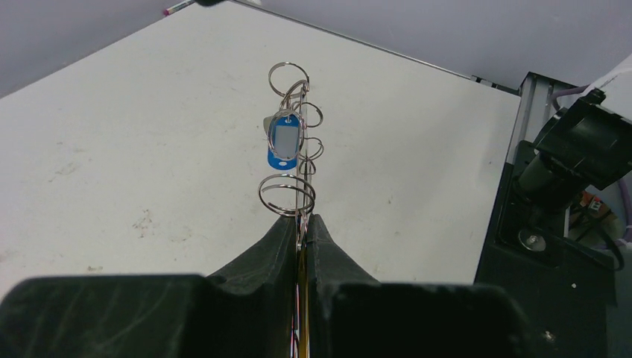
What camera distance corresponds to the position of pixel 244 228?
0.369 meters

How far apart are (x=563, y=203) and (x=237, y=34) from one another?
610 millimetres

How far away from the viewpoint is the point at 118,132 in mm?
454

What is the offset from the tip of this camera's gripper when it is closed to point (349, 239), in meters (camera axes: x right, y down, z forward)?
(0.045, 0.048, 0.218)

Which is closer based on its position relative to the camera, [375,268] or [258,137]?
[375,268]

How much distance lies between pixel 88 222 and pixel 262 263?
36.9cm

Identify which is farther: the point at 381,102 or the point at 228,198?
the point at 381,102

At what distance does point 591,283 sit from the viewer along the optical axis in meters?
0.346

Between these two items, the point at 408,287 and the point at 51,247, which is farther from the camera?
the point at 51,247

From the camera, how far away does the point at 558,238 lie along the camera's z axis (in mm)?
373

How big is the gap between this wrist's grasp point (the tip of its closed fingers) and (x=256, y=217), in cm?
24.0

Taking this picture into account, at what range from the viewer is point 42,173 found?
402 mm

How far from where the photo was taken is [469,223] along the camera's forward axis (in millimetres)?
391

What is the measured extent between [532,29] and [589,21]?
75 millimetres

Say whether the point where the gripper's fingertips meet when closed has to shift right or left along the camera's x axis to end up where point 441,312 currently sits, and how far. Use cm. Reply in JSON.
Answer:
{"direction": "right", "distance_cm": 1.8}

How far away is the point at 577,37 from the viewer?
527 millimetres

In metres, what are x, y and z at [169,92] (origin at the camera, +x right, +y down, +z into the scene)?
(-0.233, -0.146, 0.517)

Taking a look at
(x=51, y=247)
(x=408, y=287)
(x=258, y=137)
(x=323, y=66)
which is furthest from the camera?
(x=323, y=66)

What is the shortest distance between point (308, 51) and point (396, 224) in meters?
0.397

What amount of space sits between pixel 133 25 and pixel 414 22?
574 mm

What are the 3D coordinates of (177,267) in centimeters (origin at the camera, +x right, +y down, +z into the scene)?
(-14.3, 8.8, 33.6)

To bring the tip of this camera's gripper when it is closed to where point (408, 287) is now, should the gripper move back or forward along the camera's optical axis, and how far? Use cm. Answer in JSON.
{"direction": "back", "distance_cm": 11.7}

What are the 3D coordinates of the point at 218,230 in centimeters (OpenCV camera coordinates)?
(-10.8, 5.4, 36.6)

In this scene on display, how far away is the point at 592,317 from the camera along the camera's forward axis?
1.062 ft

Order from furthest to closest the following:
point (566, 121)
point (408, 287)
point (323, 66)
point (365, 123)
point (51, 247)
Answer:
point (323, 66) > point (365, 123) > point (51, 247) > point (566, 121) > point (408, 287)

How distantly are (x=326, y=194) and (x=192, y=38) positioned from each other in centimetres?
44.4

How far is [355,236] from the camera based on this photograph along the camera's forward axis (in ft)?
1.217
